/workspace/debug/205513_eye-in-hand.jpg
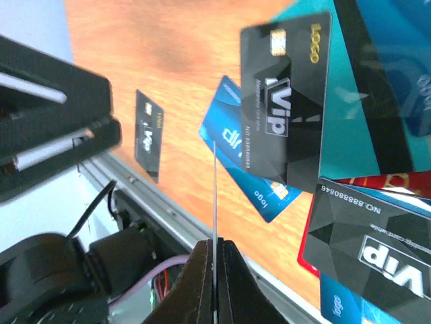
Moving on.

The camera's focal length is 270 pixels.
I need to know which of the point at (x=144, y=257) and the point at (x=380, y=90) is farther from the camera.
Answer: the point at (x=144, y=257)
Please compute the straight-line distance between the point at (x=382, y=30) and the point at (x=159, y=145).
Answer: 7.9 inches
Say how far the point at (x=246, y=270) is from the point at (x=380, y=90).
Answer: 3.4 inches
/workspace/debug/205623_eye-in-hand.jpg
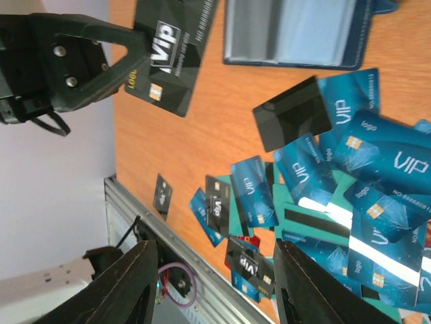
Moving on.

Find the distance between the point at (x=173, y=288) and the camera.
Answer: 20.8 inches
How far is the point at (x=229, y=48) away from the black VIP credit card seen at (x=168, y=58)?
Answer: 5.5 inches
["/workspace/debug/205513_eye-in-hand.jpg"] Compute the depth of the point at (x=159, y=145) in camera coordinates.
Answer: 10.1 inches
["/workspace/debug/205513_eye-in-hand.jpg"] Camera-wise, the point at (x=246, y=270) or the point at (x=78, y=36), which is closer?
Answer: the point at (x=246, y=270)
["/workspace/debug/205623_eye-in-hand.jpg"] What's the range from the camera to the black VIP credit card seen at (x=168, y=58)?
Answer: 7.0 inches
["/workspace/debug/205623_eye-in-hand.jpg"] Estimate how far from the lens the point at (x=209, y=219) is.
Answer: 16.3 inches
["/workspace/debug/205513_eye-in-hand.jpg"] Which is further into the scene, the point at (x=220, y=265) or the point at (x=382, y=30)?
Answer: the point at (x=382, y=30)
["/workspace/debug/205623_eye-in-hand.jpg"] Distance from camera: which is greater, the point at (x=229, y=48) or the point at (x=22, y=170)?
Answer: the point at (x=22, y=170)
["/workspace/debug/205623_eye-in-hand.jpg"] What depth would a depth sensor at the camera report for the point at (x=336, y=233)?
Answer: 10.0 inches
